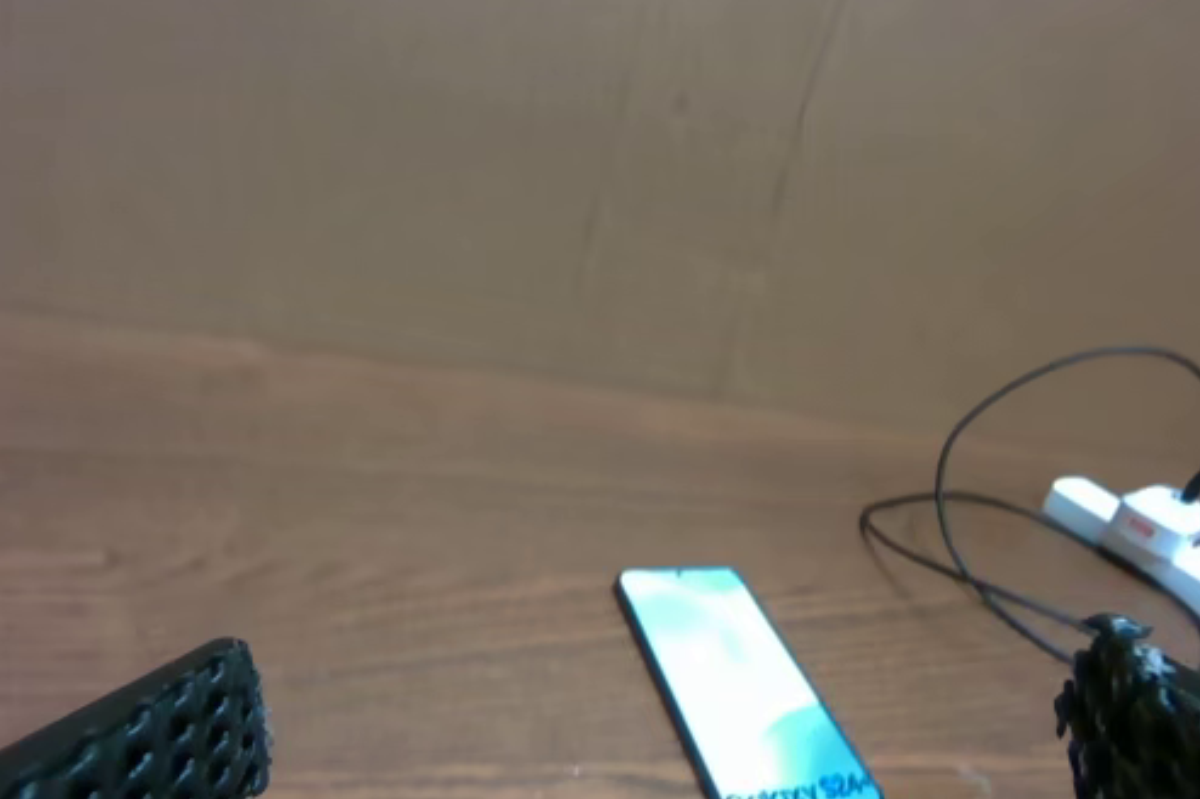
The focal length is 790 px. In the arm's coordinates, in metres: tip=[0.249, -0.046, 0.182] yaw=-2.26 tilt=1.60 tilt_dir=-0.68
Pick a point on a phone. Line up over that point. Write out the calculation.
Phone: pixel (783, 775)
Spot straight below the gripper: below the picture
Error right in the picture ≈ 0.112 m
Error up in the picture ≈ 0.163 m
Picture right, in the arm's axes = (cos(yaw), sin(yaw)) = (cos(-2.26), sin(-2.26)) = (-0.636, -0.772)
Picture up, in the arm's axes = (-sin(yaw), cos(yaw)) = (0.772, -0.636)
Move = error right * picture right + error up * picture up = 0.112 * (-0.636, -0.772) + 0.163 * (0.772, -0.636) = (0.055, -0.190) m
Goal = tip + move = (0.249, -0.046) + (0.055, -0.190) = (0.304, -0.236) m
Length of the move = sqrt(0.055^2 + (-0.190)^2) = 0.198 m
Lined up before the move (within 0.02 m)? 0.198 >= 0.02, so no
